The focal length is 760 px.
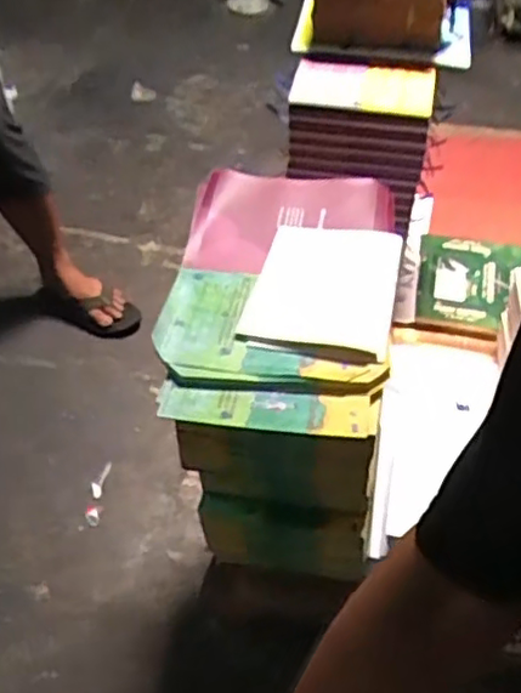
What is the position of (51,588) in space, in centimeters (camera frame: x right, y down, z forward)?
(-37.7, 43.6, 133.4)

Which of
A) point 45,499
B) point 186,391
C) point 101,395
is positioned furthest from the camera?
point 101,395

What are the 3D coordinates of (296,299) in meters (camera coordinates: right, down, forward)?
(0.046, -0.060, 0.964)

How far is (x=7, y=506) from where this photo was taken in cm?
144.8

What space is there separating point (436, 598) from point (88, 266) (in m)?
1.632

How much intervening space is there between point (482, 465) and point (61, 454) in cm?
131.0

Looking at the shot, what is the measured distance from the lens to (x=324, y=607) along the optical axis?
3.926 feet

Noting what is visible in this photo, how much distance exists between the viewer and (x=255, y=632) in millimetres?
1218

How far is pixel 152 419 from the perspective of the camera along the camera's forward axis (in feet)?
5.324

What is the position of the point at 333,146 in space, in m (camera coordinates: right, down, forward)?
(0.123, -0.338, 1.298)

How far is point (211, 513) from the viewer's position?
1062mm

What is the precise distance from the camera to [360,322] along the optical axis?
0.942 metres

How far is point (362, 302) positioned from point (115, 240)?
1.148 metres

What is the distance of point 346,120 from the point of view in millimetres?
1300

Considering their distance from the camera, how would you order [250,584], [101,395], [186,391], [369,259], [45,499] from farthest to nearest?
[101,395] → [45,499] → [250,584] → [369,259] → [186,391]

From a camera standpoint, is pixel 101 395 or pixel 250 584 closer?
pixel 250 584

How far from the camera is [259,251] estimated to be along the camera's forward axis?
3.541 ft

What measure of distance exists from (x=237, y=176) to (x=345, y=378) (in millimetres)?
382

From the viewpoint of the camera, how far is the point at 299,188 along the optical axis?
1109 millimetres

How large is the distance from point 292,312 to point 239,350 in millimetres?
90

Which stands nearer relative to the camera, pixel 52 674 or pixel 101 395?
pixel 52 674

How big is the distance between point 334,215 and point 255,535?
0.469 m

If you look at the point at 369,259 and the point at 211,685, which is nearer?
the point at 369,259
